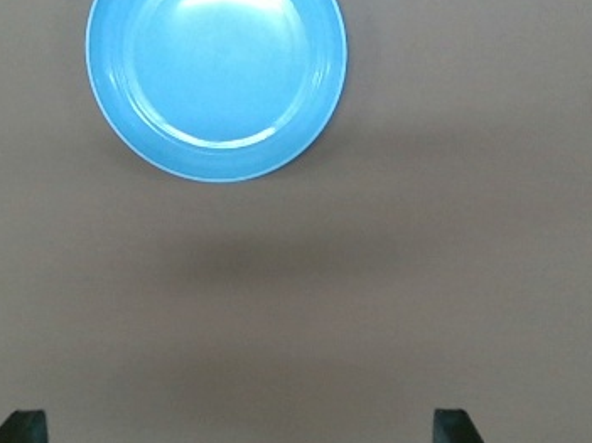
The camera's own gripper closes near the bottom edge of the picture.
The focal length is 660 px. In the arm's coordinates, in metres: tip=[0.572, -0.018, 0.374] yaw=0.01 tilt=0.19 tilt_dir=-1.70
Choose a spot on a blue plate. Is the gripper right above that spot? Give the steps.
Blue plate: pixel (216, 34)
Spot straight below the gripper: (281, 130)
Offset right in the image ≈ -0.050 m
Offset up in the image ≈ 0.076 m
Image right, in the arm's axes = (cos(yaw), sin(yaw)) = (cos(0.01), sin(0.01)) = (1.000, 0.010)
Image up, in the arm's axes = (-sin(yaw), cos(yaw)) = (-0.010, 1.000)
Move = offset right × image right + offset up × image up = -0.050 × (1.000, 0.010) + 0.076 × (-0.010, 1.000) = (-0.051, 0.075) m
Target = tip + move = (0.572, -0.018) + (-0.051, 0.075) = (0.521, 0.057) m
Length of the move = √((-0.051)² + 0.075²) = 0.091 m
Lined up (within 0.02 m)? 0.091 ≥ 0.02, so no
